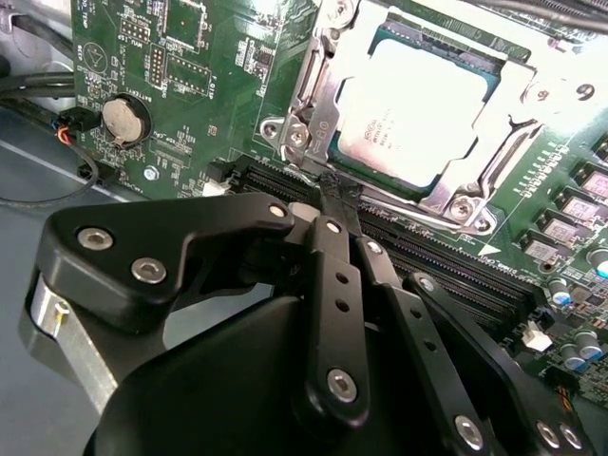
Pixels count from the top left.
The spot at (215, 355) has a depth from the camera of 7 centimetres.
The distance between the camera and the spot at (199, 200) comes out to 10 centimetres.
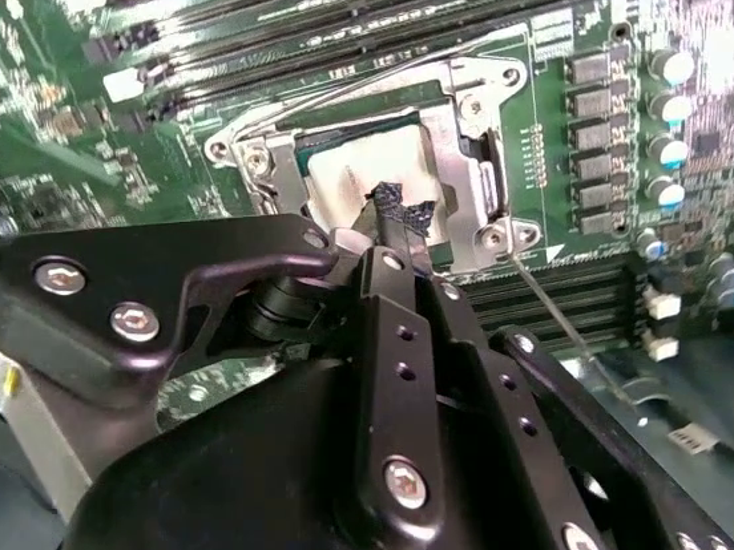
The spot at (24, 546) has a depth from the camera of 21 centimetres.
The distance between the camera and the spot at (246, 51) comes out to 15 centimetres.
